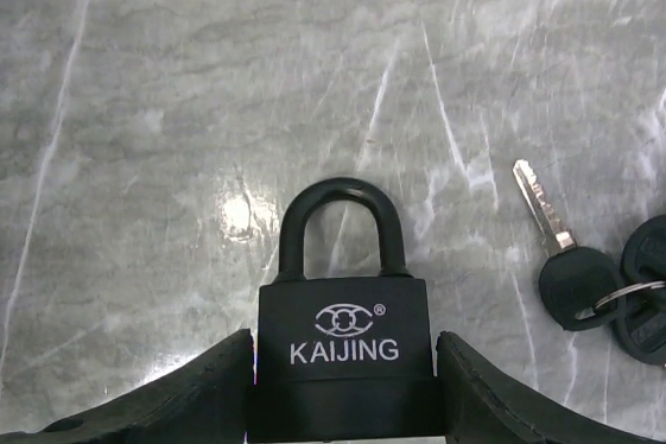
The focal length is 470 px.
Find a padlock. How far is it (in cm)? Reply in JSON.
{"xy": [344, 349], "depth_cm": 13.1}
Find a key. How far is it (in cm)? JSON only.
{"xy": [576, 276], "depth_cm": 16.2}
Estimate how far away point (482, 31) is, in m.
0.158
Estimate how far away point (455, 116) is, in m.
0.163
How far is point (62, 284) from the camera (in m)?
0.183
